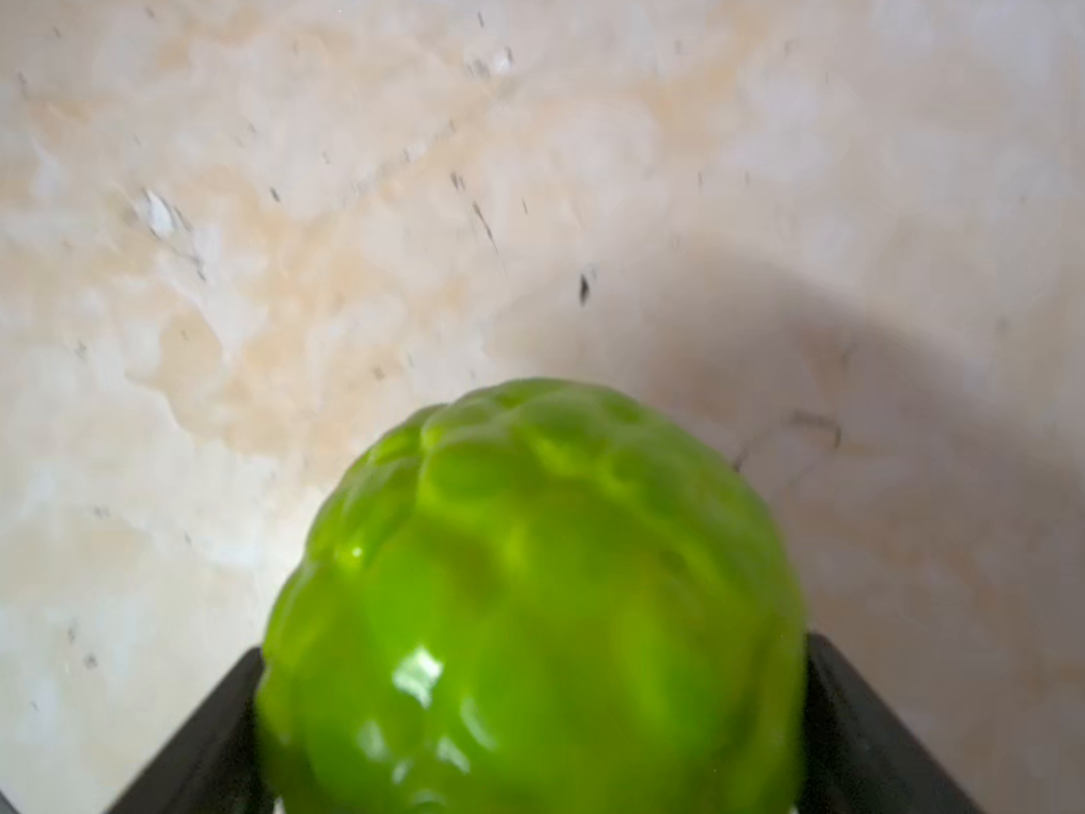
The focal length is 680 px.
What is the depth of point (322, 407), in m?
0.197
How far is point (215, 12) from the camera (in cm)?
23.1
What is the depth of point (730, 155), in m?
0.184
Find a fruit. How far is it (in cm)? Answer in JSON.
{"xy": [534, 681], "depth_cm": 6.4}
